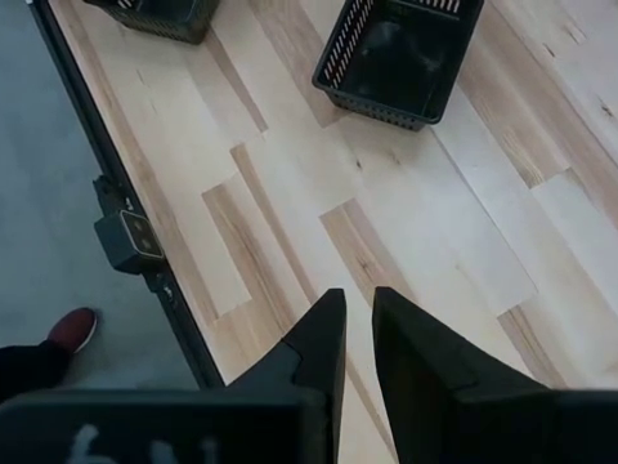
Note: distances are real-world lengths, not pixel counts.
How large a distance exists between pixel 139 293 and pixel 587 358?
1200mm

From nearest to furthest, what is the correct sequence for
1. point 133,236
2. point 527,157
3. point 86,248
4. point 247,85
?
point 133,236 < point 527,157 < point 247,85 < point 86,248

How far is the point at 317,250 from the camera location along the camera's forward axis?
0.38 metres

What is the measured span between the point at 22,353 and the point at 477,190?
1.15m

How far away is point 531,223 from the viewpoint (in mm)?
360

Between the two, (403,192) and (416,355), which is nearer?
(416,355)

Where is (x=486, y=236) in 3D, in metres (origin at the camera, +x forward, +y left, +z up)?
(0.362, -0.155, -0.004)

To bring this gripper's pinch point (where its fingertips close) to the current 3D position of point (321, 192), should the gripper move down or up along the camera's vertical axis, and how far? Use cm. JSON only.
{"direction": "up", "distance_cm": 5.5}

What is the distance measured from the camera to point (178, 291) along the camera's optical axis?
38.2 centimetres

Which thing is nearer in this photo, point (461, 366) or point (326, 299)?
point (461, 366)

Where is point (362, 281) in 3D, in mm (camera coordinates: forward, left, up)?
(365, -47, -43)

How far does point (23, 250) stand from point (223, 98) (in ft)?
4.13

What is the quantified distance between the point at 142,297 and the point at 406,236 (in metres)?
1.09

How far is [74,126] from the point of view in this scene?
1413mm

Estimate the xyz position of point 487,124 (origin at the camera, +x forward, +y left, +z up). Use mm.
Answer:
(382, -165, 99)

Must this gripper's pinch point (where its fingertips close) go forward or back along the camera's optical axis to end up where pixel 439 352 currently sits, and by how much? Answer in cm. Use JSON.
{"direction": "back", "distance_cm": 3.9}

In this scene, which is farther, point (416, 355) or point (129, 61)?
point (129, 61)

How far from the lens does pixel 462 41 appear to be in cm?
35.9

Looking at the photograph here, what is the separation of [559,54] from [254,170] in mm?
309

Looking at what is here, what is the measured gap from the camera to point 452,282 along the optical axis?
0.36 m

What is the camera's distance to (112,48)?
1.443ft

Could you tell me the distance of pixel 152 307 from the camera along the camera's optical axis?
4.143 feet

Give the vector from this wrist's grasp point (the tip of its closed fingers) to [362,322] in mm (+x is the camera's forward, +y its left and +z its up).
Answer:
(250, -33, -59)

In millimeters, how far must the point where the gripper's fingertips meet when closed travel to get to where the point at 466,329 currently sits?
275

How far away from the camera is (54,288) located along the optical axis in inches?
51.58

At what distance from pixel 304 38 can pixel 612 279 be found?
35.8 centimetres

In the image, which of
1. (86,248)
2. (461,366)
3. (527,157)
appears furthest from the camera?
(86,248)
